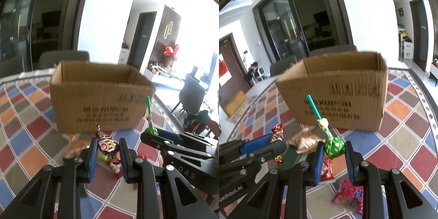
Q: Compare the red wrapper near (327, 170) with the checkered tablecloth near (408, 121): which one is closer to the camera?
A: the red wrapper
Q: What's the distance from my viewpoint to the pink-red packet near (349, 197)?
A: around 12.8cm
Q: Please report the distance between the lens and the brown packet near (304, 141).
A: around 21.3cm
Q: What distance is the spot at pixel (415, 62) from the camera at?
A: around 210.2cm
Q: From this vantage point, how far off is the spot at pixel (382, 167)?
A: around 16.3cm
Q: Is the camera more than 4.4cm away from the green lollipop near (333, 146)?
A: yes
